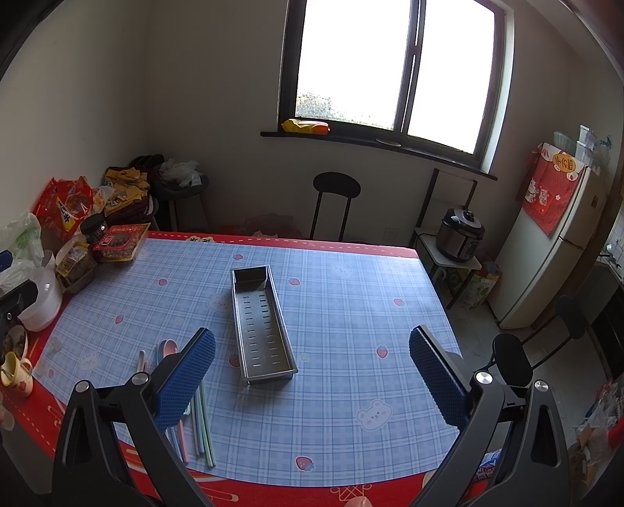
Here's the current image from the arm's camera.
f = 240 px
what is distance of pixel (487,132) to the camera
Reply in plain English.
Along the camera's viewing axis, pixel (487,132) is 1.190 m out.

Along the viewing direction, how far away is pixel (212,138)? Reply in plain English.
The camera's distance to pixel (212,138) comes out to 1.161 m.

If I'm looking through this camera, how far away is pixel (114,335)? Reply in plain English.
As far as I can tell, pixel (114,335) is 0.403 m from the camera.

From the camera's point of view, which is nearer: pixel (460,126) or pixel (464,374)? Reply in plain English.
Between pixel (460,126) and pixel (464,374), the one more in the foreground is pixel (464,374).

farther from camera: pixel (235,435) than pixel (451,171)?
Nope.

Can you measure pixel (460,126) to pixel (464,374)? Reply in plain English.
A string stretched from pixel (460,126) to pixel (464,374) would measure 1.790 m.

